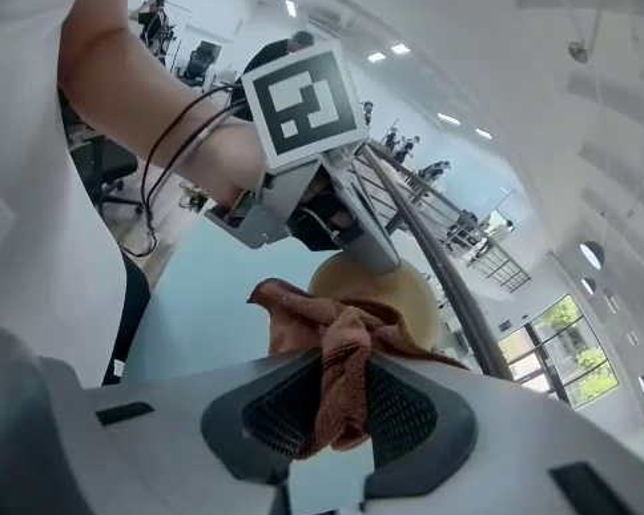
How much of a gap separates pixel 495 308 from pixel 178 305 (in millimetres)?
8218

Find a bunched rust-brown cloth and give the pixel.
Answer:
(337, 355)

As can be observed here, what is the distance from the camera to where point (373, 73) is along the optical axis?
4092 mm

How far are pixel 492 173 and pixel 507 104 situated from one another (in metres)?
3.08

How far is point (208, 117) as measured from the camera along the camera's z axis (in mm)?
126

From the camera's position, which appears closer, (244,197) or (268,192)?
(268,192)

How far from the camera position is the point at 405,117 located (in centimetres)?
456.5

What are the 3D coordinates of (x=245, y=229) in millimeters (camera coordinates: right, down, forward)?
(-65, -23, 167)

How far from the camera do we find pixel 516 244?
12.749ft

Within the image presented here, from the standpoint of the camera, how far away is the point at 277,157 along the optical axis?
0.11 meters

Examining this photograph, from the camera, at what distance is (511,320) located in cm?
482.7

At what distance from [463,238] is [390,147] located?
10.459 feet

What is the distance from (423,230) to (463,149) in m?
5.52

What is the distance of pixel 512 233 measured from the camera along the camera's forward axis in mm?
3769

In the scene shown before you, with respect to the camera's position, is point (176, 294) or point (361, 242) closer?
point (361, 242)

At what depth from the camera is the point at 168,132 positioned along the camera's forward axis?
0.429 feet

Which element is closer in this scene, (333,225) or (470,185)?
(333,225)

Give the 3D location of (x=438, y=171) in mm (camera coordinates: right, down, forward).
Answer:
(2988, -2255, 4455)
